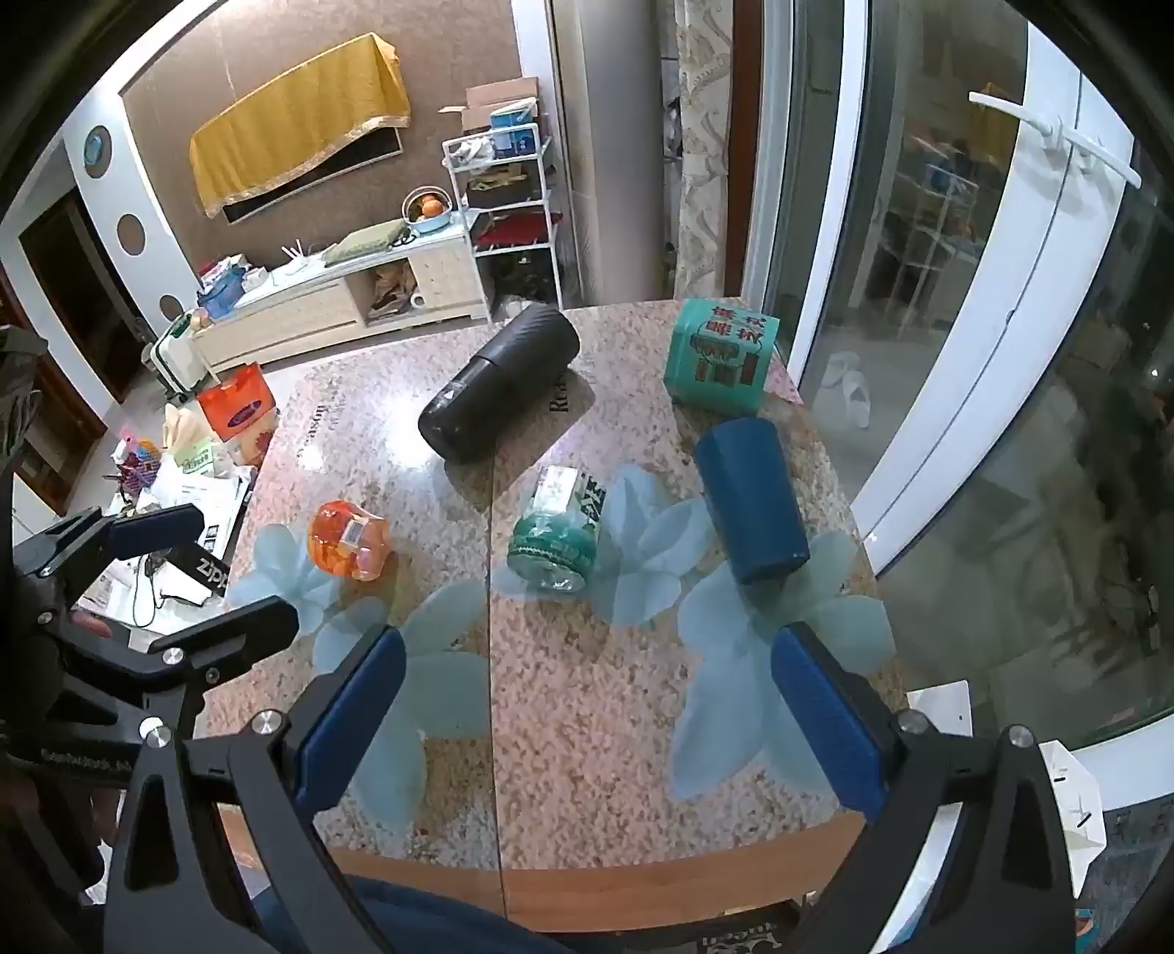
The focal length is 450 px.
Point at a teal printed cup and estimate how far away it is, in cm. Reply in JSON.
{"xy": [723, 353], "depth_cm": 36.3}
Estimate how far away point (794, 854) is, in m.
0.22
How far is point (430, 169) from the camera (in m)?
1.44
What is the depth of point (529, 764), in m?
0.28
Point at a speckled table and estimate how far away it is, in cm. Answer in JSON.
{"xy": [588, 734], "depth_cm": 29.1}
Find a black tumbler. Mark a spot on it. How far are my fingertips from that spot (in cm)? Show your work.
Where the fingertips would meet: pixel (594, 622), depth: about 12.9 cm
Black tumbler: pixel (499, 382), depth: about 39.8 cm
Forward = object depth - fingertip depth = 39.8 - 12.9 = 26.9 cm
Right of the fingertips: about -8.5 cm
Down from the fingertips: about -14.2 cm
Total distance = sqrt(forward^2 + right^2 + down^2) = sqrt(26.9^2 + (-8.5)^2 + (-14.2)^2) = 31.6 cm
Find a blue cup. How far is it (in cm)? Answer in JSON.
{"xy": [751, 503], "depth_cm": 31.5}
